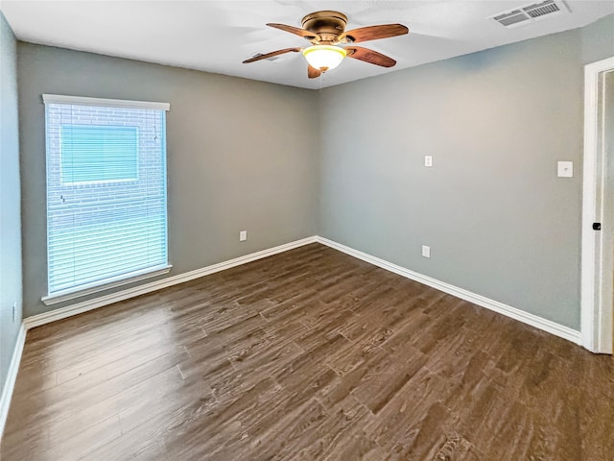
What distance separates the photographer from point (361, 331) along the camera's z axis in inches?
104

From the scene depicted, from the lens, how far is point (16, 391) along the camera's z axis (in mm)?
1984

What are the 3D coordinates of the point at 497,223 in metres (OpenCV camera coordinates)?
(1.75, -0.07, 2.93)

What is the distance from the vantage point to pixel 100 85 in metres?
2.90

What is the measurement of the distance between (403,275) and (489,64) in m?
2.27

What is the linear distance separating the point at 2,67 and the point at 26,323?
6.49 ft

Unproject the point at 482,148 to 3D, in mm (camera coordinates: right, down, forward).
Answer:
(1622, -760, 2959)

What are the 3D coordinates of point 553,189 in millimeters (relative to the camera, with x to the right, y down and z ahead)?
(1961, -325, 2545)

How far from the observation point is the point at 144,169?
3287 millimetres

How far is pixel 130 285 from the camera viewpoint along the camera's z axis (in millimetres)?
3312

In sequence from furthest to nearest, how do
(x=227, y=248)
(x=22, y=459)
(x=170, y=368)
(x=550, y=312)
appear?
1. (x=227, y=248)
2. (x=550, y=312)
3. (x=170, y=368)
4. (x=22, y=459)

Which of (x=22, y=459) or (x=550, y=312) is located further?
(x=550, y=312)

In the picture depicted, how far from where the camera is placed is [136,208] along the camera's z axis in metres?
3.29

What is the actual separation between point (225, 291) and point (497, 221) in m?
2.77

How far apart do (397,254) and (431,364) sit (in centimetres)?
178

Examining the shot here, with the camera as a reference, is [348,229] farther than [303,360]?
Yes

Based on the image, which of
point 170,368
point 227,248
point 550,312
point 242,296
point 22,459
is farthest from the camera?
point 227,248

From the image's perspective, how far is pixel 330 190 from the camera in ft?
15.6

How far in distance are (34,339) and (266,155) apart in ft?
9.99

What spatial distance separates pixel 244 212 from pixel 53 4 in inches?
103

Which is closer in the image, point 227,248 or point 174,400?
point 174,400

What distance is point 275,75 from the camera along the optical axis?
3.77 m

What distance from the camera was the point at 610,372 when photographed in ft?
7.05
